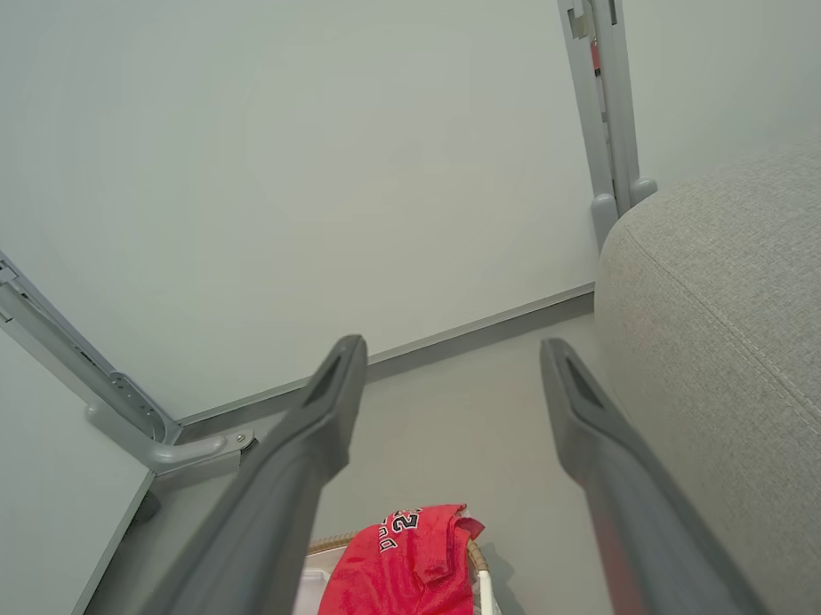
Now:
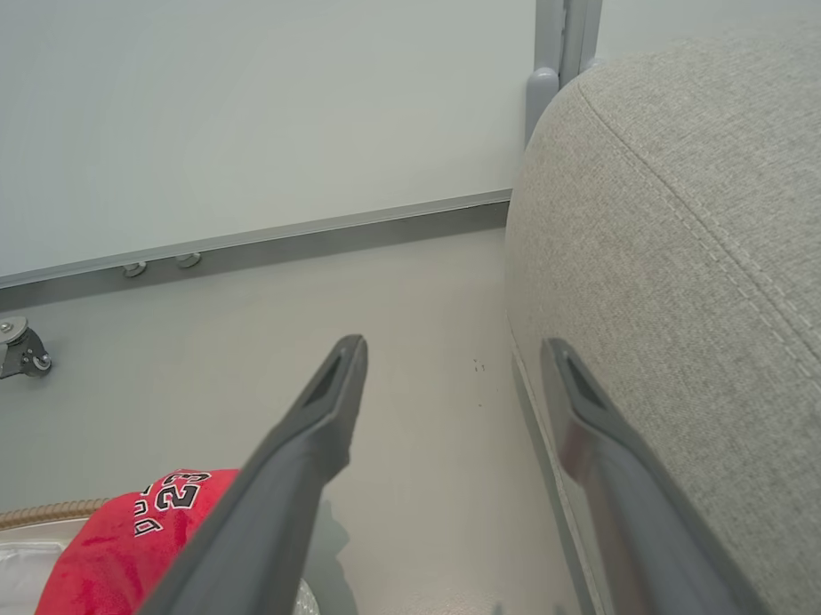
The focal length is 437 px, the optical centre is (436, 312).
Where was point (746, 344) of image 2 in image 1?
[731, 364]
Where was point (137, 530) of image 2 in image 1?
[381, 546]
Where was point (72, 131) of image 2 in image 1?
[284, 296]
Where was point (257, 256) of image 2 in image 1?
[401, 364]
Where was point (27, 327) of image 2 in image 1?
[253, 437]
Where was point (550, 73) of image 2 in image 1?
[607, 197]
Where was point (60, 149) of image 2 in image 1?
[275, 309]
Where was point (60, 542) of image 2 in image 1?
[322, 570]
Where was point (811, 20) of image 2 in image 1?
[766, 161]
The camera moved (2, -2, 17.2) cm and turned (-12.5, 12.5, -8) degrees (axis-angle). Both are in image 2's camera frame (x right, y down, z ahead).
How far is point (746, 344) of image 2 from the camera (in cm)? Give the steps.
Match in image 1: (731, 364)
Lens distortion: small
With the camera's turn undone = (731, 364) rotated by (12.5, -12.5, 8) degrees = (604, 298)
Shift in x = 604 − 746 = -142 px
Pixels from centre = 604 − 436 = 168 px
Depth = (focal length × move right − pixels from centre × move ahead) ÷ shift = (437 × 2 − 168 × 17.2) ÷ (-142) = (874 − 2889.6) ÷ (-142) = -2015.6 ÷ (-142) = 14.2 cm
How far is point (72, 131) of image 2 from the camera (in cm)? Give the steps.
Match in image 1: (284, 296)
Lens distortion: too large to triangulate
Depth ≈ 50.6 cm
